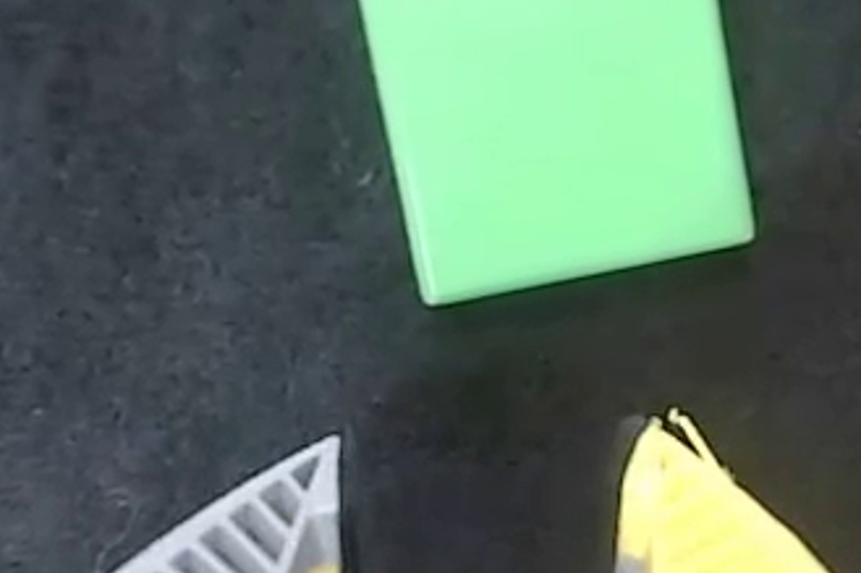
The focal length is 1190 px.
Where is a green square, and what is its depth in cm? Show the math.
Position in the image: (556, 100)
Opposite edges: (389, 139), (729, 67)
Size in pixels = √((729 - 389)² + (139 - 67)²) = 348 px
Real size ≈ 3.5 cm
Depth = focal length · real size / size in pixels = 1190 · 3.5 / 348 = 12.0 cm
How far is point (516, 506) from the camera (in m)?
0.138
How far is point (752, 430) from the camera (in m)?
0.137
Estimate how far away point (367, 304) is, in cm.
13.4
